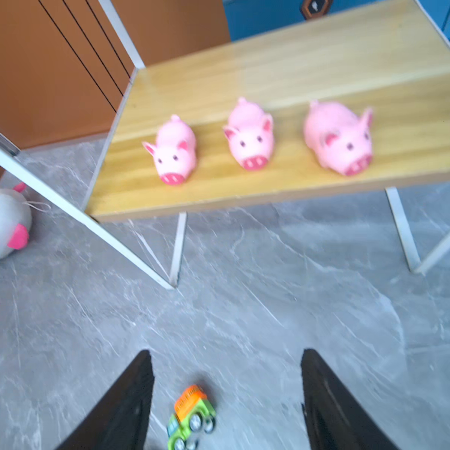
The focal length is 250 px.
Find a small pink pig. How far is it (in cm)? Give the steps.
Location: (336, 133)
Edges: (304, 136), (370, 141)
Apparent span = sqrt((370 - 304)**2 + (141 - 136)**2) = 66 px
True span ~ 3.8 cm
Depth = focal length * true span / apparent span = 250 * 3.8 / 66 = 14.4 cm
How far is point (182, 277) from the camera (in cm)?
33.8
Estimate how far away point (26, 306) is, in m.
0.382
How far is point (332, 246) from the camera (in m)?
0.305
